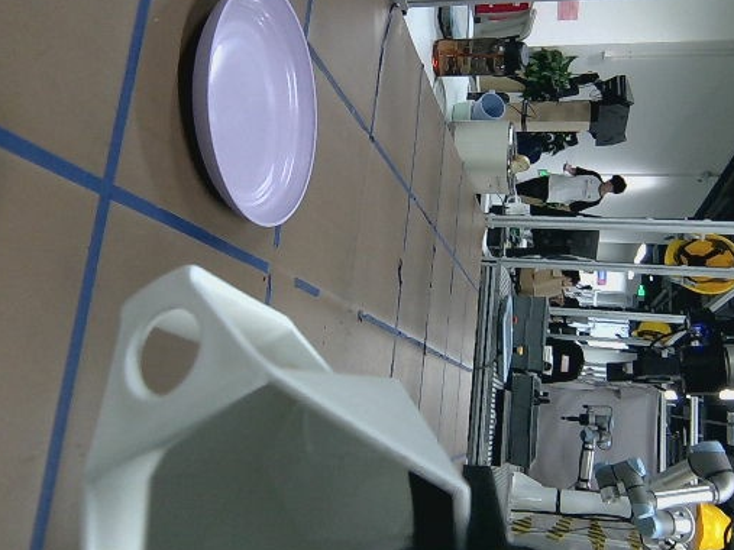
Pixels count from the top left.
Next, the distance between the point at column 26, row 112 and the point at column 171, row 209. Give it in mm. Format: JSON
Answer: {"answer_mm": 138}
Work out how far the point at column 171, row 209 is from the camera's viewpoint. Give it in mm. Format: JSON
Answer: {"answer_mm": 481}
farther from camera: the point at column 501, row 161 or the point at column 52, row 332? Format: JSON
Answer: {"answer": "point at column 501, row 161"}
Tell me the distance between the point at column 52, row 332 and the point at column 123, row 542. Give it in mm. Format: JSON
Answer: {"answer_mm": 272}
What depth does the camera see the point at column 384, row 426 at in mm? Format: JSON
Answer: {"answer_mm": 151}
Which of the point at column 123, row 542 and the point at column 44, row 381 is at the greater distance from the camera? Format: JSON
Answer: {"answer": "point at column 44, row 381"}
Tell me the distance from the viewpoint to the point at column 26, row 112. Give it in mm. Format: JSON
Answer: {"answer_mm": 353}
